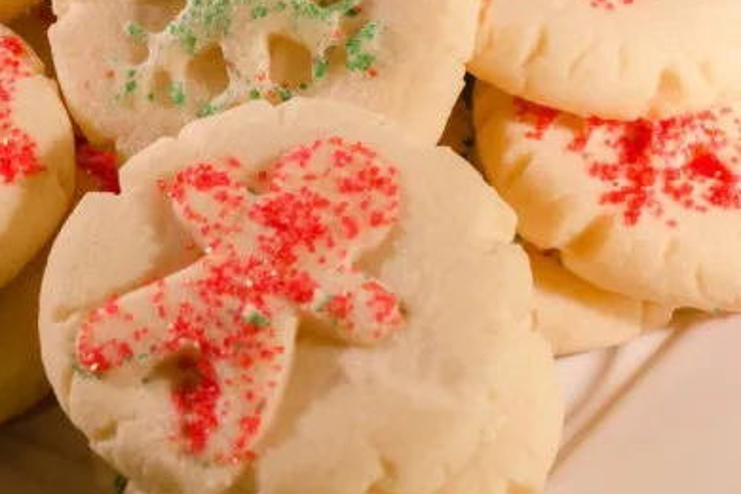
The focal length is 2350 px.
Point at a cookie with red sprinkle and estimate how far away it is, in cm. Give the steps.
Position in the image: (285, 318)
Endpoints: (42, 348), (529, 284)
Size in pixels = √((529 - 42)² + (348 - 284)²) = 491 px
Physical size ≈ 6.4 cm
Depth = focal length · physical size / size in pixels = 2350 · 6.4 / 491 = 30.6 cm
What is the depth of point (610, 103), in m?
0.333
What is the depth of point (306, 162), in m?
0.314
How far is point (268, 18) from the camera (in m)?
0.330
